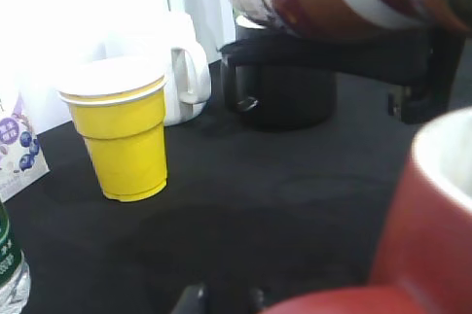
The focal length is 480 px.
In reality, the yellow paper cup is 5.6 cm wide.
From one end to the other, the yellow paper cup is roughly 10.3 cm.
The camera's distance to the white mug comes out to 41.5 cm.
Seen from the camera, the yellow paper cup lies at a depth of 28.9 cm.
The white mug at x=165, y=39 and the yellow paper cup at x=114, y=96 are 14.8 cm apart.
